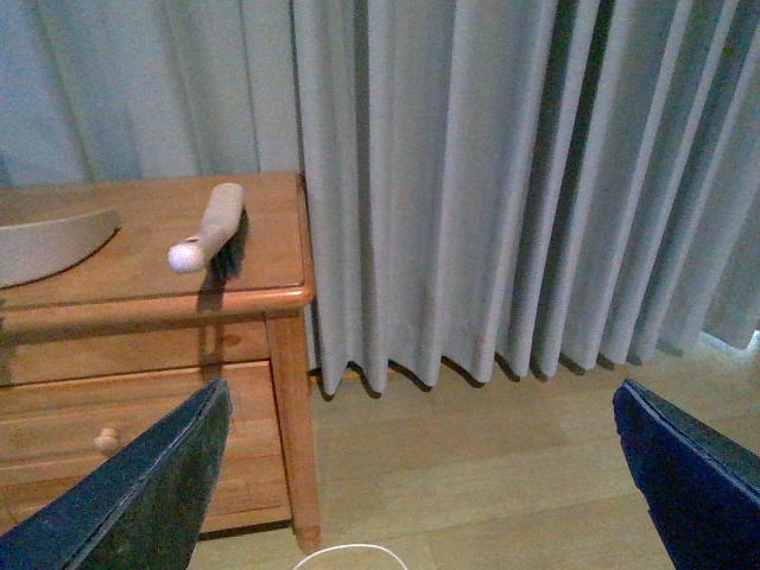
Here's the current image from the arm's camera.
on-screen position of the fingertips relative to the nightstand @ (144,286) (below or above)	Below.
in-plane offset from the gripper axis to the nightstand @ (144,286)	Left: 9.5 inches, then down: 6.3 inches.
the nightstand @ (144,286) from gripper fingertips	17.2 inches.
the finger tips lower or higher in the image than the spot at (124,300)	Lower.
